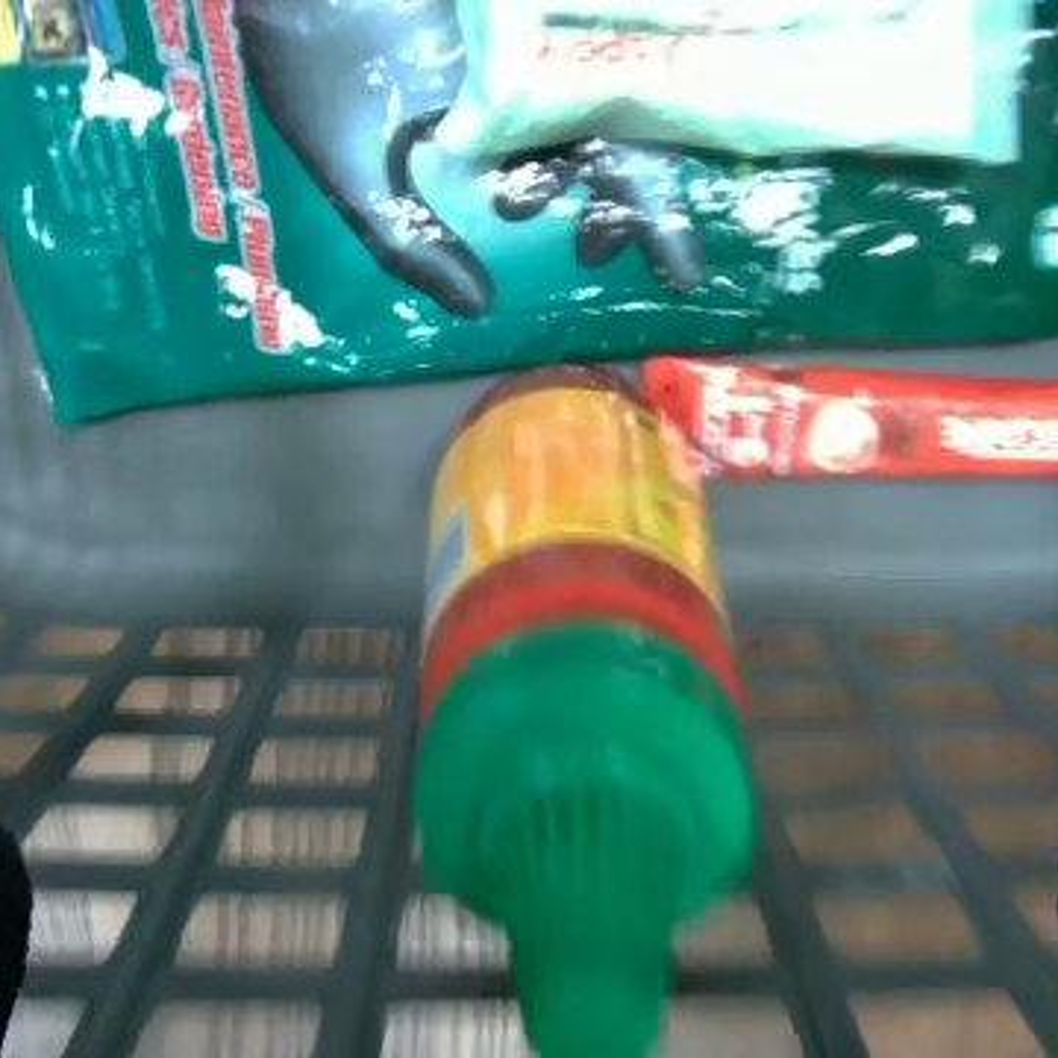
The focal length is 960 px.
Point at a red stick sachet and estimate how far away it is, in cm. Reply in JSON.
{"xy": [950, 436], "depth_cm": 24.0}
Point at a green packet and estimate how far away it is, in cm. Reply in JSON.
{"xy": [213, 265], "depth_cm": 22.0}
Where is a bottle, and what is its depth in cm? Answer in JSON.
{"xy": [571, 601], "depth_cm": 12.2}
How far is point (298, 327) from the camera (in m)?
0.227
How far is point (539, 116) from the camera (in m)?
0.194
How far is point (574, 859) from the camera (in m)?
0.102
